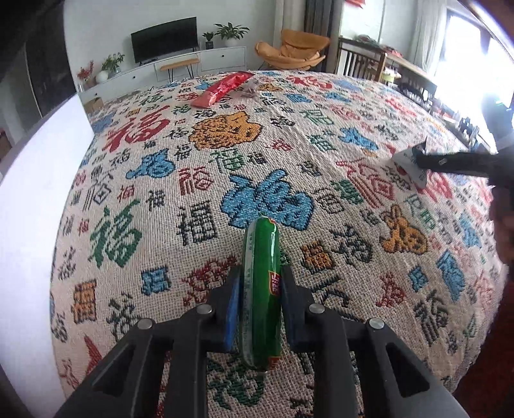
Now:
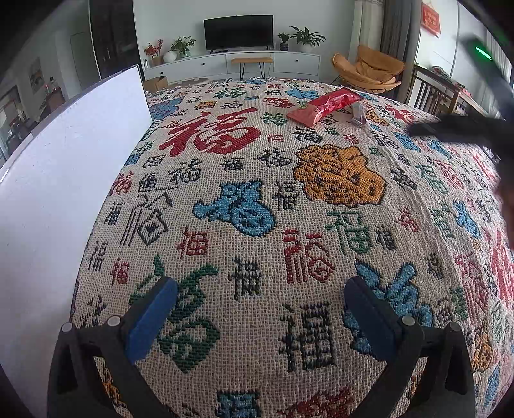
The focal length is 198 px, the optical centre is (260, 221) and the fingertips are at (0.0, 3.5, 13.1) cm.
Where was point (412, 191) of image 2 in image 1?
[288, 127]
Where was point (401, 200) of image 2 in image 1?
[276, 134]
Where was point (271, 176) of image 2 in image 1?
[174, 144]
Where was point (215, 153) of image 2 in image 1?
[139, 141]
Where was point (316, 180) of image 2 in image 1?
[204, 138]
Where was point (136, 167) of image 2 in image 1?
[87, 166]
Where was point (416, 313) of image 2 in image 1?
[289, 199]
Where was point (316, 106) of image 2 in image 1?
[211, 91]
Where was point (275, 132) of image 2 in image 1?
[181, 117]
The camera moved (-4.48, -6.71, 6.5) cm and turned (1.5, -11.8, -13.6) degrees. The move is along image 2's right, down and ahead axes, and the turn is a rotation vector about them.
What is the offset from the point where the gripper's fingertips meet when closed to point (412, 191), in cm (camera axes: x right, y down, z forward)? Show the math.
Same point in image 1: (288, 127)
Lens distortion: too large to triangulate
Depth by eye ≈ 15.7 cm
Right of the camera ≈ 15.6 cm
Down from the camera ≈ -3.1 cm
Offset = (right, down, depth) - fingertips = (15.6, -3.1, 15.7) - (0.0, 3.5, 13.1) = (15.6, -6.6, 2.6) cm
If I closed now, would that point be between the fingertips? no
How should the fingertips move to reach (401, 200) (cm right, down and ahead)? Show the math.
Same point in image 1: (276, 134)
Lens distortion: too large to triangulate
Depth by eye ≈ 15.2 cm
Right of the camera ≈ 13.4 cm
Down from the camera ≈ -1.9 cm
Offset = (right, down, depth) - fingertips = (13.4, -1.9, 15.2) - (0.0, 3.5, 13.1) = (13.4, -5.4, 2.1) cm
If I closed now, would that point be between the fingertips? no
